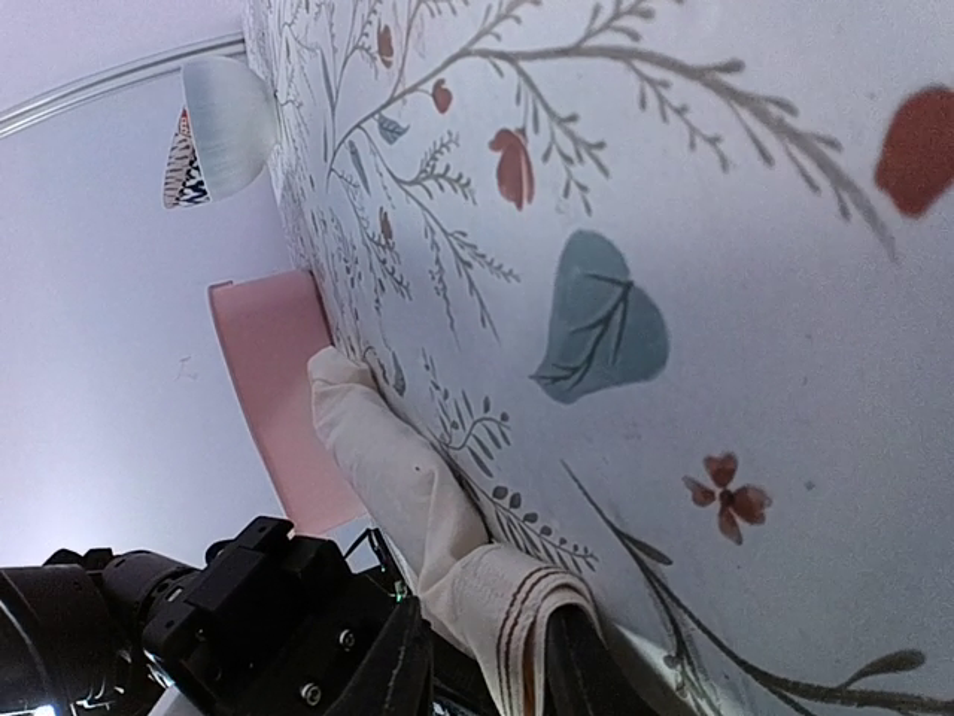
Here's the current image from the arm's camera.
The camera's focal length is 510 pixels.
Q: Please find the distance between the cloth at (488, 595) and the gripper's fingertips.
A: ~0.6 cm
